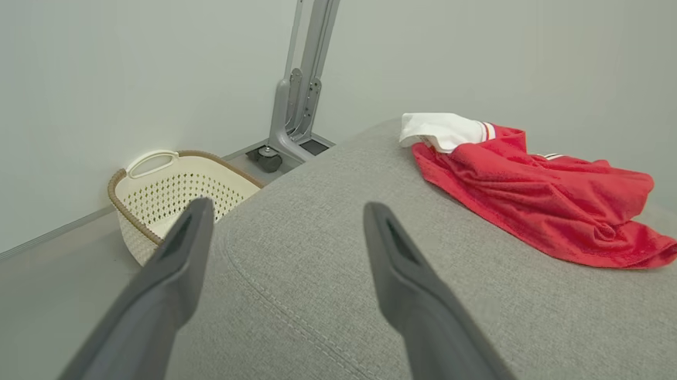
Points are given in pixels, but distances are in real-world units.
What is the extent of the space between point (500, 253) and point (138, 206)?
1.791 ft

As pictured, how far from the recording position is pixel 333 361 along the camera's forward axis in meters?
0.24

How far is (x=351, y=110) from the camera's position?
0.89 meters

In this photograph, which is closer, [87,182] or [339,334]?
[339,334]

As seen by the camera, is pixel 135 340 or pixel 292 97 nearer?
pixel 135 340

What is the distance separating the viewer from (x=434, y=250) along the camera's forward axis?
0.32 metres

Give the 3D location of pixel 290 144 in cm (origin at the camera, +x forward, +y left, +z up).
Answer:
(93.3, 11.9, 11.2)

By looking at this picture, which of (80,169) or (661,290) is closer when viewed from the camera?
(661,290)

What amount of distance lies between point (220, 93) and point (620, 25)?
66.2 centimetres

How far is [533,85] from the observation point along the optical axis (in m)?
0.72

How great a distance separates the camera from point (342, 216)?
1.101 ft

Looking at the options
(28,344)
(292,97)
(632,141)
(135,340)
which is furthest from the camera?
(292,97)

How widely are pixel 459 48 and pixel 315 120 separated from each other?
362 mm

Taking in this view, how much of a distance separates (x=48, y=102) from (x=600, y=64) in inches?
32.58

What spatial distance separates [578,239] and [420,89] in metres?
0.51

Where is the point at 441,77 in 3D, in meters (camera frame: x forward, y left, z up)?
(0.771, -0.195, 0.217)

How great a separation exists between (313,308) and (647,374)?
8.87 inches

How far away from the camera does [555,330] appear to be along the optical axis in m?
0.28

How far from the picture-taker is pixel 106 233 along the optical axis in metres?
0.57

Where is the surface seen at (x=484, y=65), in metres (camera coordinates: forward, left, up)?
(0.732, -0.261, 0.226)

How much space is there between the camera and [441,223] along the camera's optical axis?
35.4 centimetres

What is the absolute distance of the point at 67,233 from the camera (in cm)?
54.5

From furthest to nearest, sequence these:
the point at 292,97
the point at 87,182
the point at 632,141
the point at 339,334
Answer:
the point at 292,97, the point at 632,141, the point at 87,182, the point at 339,334
